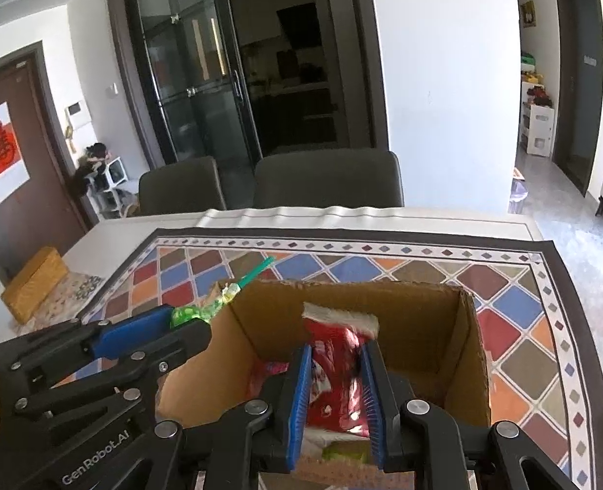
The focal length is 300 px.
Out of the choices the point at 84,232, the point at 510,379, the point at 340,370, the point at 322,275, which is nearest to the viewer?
the point at 340,370

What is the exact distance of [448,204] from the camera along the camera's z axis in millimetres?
1339

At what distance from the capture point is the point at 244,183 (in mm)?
1867

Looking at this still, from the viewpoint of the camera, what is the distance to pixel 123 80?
149.4 cm

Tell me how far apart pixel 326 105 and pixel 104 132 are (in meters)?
2.279

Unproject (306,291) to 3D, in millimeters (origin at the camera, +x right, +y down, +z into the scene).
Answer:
(4, 41, 263)

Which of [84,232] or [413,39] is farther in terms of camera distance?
[84,232]

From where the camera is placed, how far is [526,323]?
319mm

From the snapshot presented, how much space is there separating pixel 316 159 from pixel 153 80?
1.568 metres

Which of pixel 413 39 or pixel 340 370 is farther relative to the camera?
pixel 413 39

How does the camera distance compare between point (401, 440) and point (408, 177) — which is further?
point (408, 177)

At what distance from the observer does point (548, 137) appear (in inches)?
90.97

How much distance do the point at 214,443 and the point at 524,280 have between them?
1.630 feet

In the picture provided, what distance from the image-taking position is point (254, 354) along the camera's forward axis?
0.348 m

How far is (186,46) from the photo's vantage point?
138.8 cm

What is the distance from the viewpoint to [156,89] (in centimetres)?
159.8

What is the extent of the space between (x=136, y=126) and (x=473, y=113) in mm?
1946

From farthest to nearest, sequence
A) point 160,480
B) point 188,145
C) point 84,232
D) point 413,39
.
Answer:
point 84,232 → point 188,145 → point 413,39 → point 160,480

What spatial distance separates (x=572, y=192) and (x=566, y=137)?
854mm

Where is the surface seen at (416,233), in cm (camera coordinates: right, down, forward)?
(21.8, -2.4, 54.3)

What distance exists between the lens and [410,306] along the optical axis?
0.241 m

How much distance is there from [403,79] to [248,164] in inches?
40.16

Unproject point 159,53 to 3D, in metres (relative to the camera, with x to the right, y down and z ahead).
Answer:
(-0.918, -1.203, 1.455)
